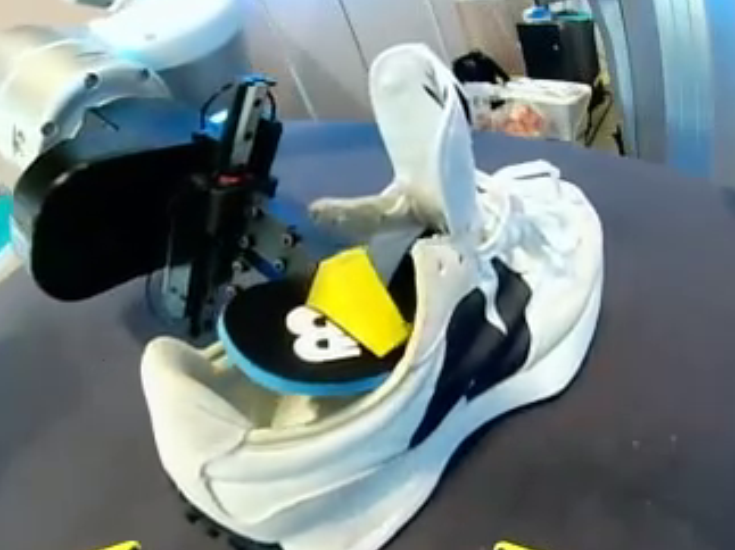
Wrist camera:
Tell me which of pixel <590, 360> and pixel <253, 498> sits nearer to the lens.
pixel <253, 498>
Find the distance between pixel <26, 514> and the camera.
262 millimeters
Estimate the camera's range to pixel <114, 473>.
274 millimeters
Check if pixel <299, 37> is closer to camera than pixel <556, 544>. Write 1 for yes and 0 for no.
0
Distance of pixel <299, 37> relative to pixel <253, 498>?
2459 millimeters
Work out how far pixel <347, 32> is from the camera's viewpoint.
2364 millimeters
